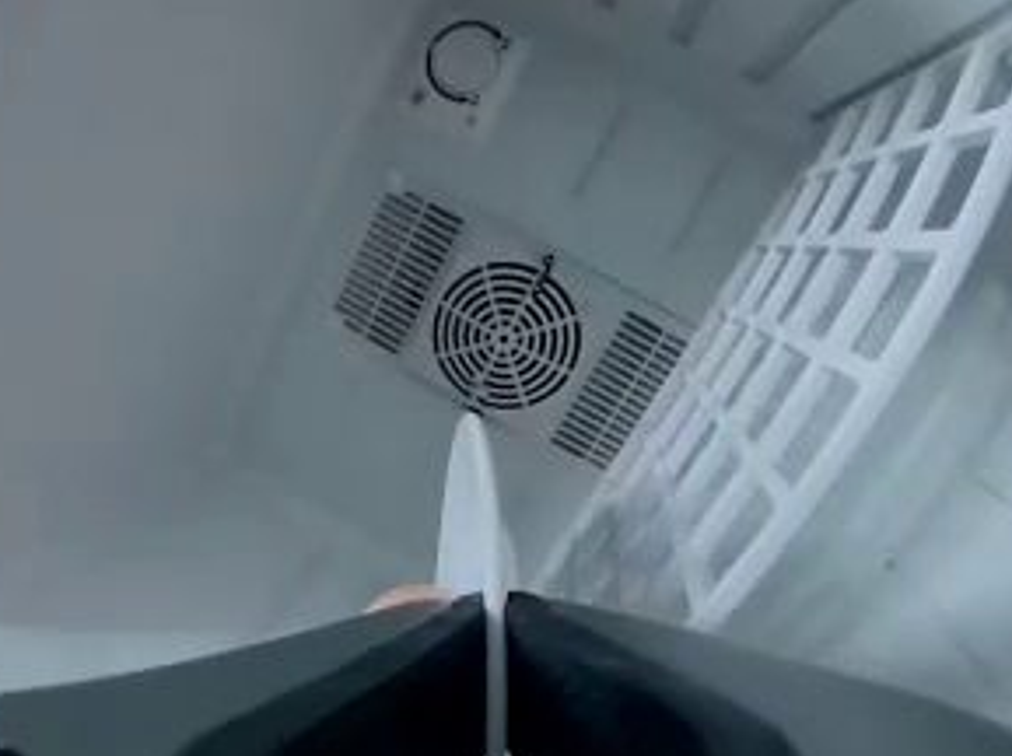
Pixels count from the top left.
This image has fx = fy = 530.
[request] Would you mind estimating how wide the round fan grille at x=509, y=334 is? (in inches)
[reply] 3.1 inches
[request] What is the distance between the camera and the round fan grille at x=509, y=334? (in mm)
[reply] 278 millimetres
